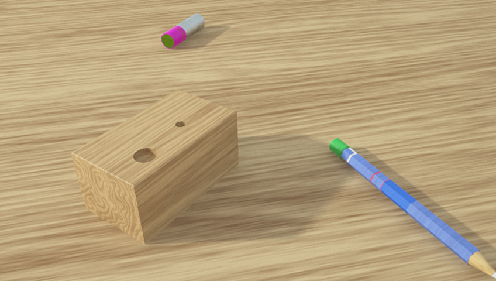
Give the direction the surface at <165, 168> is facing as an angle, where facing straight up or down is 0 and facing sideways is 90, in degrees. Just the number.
90
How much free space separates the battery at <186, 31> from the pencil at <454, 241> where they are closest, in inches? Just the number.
7.2
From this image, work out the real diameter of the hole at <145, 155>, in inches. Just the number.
0.5
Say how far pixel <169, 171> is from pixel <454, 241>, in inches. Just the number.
5.4
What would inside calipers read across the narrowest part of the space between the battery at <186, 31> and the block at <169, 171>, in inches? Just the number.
5.3
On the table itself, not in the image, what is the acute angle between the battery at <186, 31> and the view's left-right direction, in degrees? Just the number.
63
